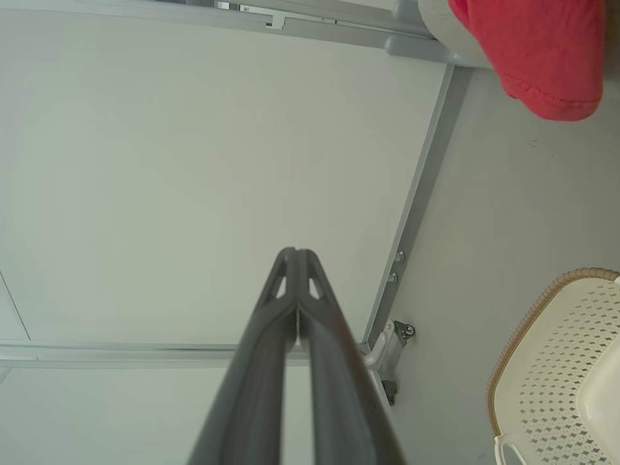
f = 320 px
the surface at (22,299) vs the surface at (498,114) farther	the surface at (22,299)
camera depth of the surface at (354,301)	1.066 m
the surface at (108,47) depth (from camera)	0.632 m
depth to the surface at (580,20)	0.160 m
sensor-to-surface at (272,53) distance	0.684 m
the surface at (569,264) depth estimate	0.526 m
